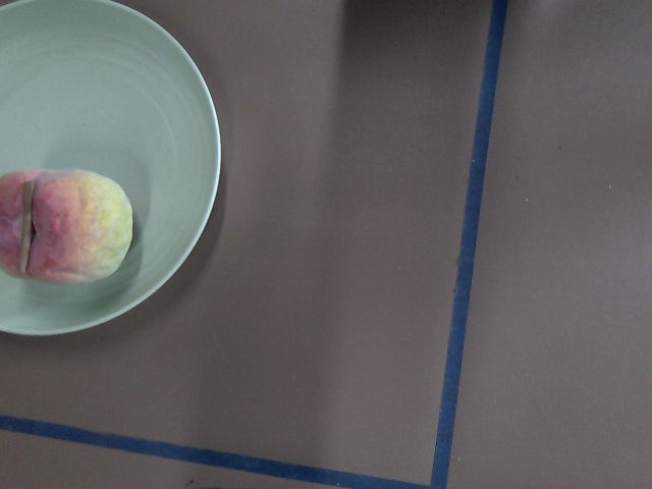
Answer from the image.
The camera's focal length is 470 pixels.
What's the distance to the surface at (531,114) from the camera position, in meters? Maybe 0.323 meters.
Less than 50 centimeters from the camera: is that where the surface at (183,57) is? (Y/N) Y
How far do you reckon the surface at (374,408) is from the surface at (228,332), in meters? Straight line: 0.110 meters.
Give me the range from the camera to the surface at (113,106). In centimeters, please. 32.8 centimeters, roughly.
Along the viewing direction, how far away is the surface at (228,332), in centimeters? Its depth is about 32.0 centimeters.
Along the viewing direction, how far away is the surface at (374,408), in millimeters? 311 millimeters.
